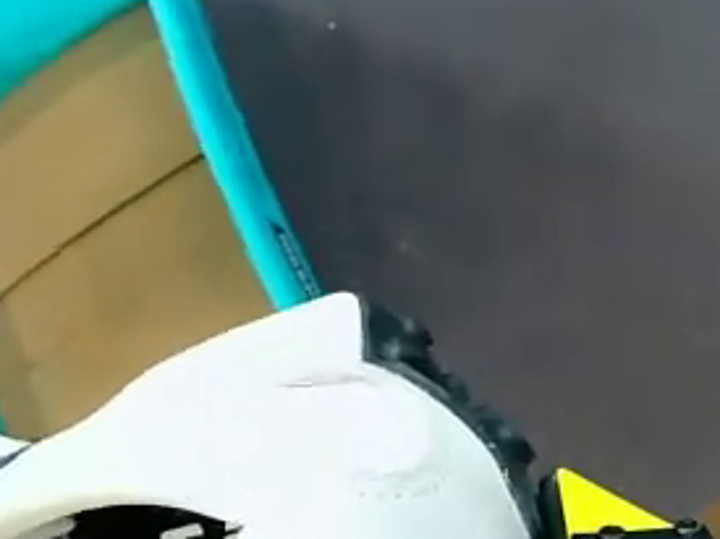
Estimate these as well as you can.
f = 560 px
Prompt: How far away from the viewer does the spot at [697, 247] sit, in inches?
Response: 14.8 in

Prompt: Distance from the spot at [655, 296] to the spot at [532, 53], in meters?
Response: 0.211 m

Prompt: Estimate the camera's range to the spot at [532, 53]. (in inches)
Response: 15.1 in

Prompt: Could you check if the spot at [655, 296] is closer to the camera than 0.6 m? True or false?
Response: true

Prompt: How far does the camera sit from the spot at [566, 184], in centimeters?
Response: 38.0 cm

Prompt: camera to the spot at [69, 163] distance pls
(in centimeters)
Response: 37.9 cm

